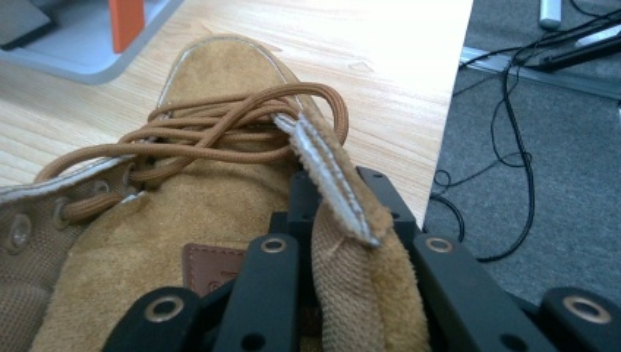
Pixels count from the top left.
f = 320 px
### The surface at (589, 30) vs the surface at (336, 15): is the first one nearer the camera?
No.

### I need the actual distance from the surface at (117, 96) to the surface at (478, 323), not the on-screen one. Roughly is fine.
301 millimetres.

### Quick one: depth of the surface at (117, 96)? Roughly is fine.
267 millimetres.

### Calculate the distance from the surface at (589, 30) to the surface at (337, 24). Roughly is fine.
1362 millimetres.

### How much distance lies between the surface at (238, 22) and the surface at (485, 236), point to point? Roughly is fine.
846 millimetres.

